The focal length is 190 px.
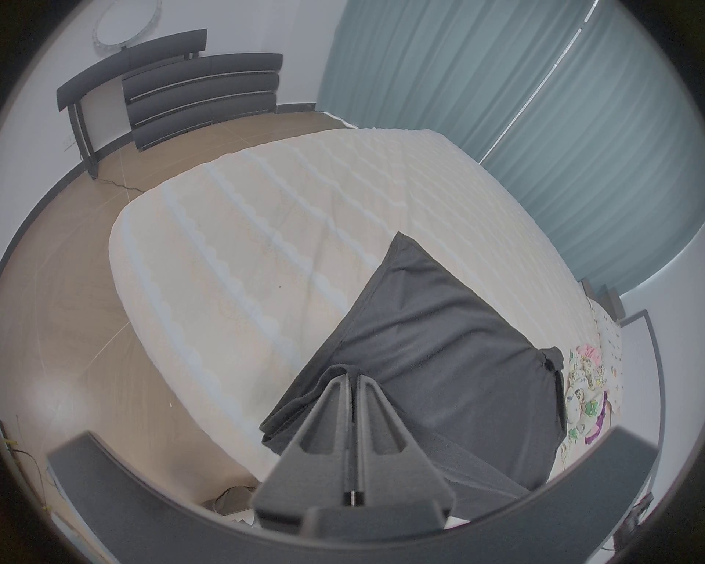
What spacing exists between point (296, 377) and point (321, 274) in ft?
0.37

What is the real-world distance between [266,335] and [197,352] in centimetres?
6.9

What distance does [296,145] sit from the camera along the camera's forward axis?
1.075 feet

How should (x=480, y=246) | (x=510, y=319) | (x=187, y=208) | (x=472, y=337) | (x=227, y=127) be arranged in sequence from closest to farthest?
1. (x=187, y=208)
2. (x=472, y=337)
3. (x=510, y=319)
4. (x=480, y=246)
5. (x=227, y=127)

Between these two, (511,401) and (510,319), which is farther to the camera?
(510,319)

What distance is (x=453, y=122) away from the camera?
3.397 feet

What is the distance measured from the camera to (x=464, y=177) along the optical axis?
597 mm

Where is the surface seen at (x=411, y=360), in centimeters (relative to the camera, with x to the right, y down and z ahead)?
(6.8, 8.9, 20.1)

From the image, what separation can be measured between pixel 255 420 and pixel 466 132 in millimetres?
1765

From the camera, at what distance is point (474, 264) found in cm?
33.5

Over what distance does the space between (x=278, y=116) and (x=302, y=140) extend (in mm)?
1610

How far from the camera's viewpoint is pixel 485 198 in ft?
1.88

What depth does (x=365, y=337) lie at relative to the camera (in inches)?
7.77

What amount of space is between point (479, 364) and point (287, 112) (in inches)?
87.69

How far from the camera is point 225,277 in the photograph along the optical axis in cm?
18.0

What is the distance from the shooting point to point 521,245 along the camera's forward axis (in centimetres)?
50.8

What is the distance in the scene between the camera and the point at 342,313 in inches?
8.12

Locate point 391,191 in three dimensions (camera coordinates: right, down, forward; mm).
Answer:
(79, -179, 353)

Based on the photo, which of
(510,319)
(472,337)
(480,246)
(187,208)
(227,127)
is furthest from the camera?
(227,127)

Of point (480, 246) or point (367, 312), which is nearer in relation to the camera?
point (367, 312)

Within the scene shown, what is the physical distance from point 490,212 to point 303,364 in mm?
691

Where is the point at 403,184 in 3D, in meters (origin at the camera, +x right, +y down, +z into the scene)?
(0.116, -0.216, 0.386)
